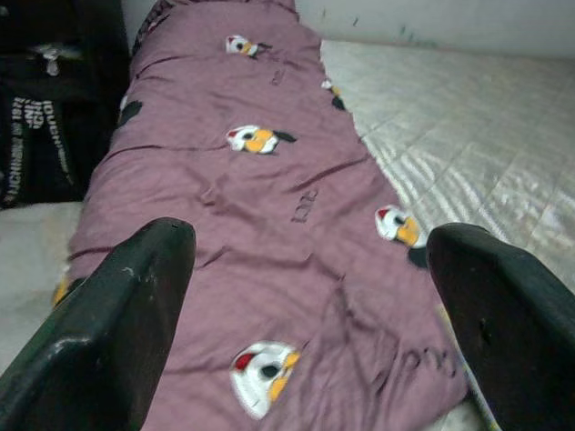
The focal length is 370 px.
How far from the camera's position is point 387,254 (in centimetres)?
51.9

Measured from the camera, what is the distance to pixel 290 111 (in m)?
0.81

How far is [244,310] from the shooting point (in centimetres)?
41.7

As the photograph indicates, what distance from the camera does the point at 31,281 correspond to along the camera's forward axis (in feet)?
2.92

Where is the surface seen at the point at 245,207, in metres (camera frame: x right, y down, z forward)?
(-0.061, -0.011, 0.541)

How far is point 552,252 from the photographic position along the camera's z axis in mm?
593

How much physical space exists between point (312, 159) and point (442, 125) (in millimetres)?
422

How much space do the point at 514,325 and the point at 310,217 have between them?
490mm

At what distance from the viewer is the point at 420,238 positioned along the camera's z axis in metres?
0.56

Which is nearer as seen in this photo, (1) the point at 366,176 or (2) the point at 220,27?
(1) the point at 366,176

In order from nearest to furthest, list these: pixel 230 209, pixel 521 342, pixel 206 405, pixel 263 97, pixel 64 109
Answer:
1. pixel 521 342
2. pixel 206 405
3. pixel 230 209
4. pixel 263 97
5. pixel 64 109

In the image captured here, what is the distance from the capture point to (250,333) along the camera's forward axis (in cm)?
39.3

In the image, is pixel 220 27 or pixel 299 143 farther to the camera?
pixel 220 27

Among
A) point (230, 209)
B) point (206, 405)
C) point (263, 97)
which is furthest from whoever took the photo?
point (263, 97)

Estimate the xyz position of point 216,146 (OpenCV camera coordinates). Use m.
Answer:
(-0.130, -0.125, 0.681)

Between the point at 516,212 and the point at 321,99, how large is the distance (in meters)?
0.47

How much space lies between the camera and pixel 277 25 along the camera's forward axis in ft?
3.67

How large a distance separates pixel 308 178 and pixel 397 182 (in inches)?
7.24

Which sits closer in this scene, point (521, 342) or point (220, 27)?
point (521, 342)

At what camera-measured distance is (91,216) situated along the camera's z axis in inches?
21.20

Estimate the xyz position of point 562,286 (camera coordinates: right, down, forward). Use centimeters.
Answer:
(4.8, 1.2, 6.4)

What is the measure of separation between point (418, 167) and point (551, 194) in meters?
0.26

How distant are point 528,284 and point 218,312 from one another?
0.38 meters
